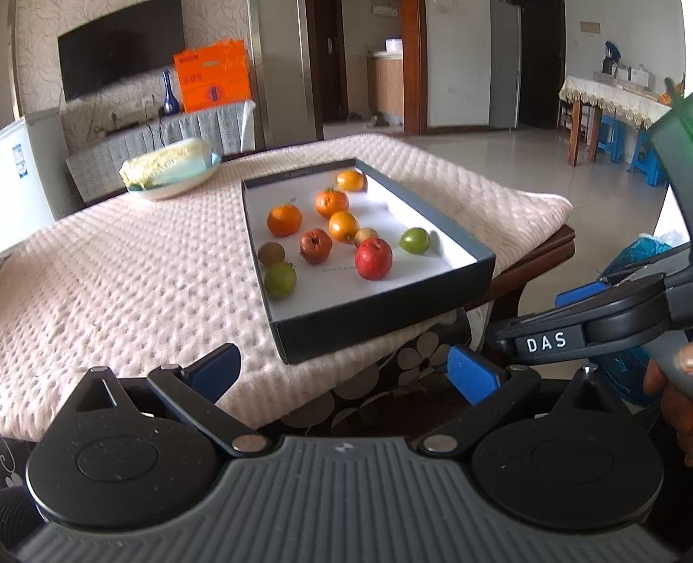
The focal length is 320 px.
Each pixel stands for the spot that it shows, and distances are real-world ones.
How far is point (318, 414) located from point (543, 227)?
1.053 feet

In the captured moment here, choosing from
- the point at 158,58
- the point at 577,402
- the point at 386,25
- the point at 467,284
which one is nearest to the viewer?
the point at 577,402

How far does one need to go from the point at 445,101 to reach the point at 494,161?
34.13 inches

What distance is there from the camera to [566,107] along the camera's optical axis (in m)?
2.995

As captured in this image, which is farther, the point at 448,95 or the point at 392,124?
the point at 392,124

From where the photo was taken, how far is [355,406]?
0.245 metres

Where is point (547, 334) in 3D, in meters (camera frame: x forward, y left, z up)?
(0.116, -0.086, -0.027)

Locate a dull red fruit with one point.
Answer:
[315,246]

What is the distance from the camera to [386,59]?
2.841 m

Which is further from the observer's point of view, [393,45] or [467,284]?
[393,45]

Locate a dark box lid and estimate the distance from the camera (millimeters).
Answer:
[381, 316], 219 millimeters

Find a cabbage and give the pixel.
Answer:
(169, 167)

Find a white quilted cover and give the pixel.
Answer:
(130, 277)

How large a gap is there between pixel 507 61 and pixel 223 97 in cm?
283.7

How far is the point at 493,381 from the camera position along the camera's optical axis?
94 mm

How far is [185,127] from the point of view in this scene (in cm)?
155.0

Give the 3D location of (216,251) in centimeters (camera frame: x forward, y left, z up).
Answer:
(35.3, 14.9, 2.3)

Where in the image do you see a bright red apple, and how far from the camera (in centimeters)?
(374, 259), 26.7 centimeters

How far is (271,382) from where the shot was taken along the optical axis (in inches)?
8.04

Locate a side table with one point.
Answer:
[603, 91]

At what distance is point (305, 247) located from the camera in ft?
0.960

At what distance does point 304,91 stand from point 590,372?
2.413 m

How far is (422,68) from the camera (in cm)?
229.1
